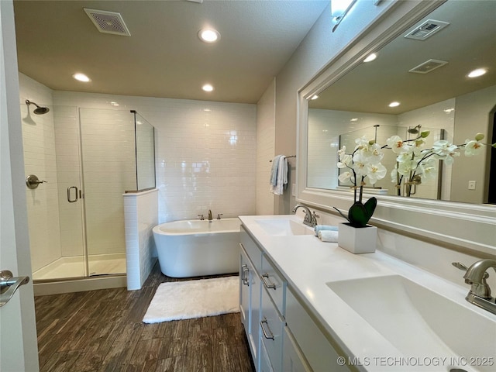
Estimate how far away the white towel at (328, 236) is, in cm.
109.5
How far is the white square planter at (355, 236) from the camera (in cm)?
94.6
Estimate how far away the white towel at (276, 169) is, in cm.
218.4
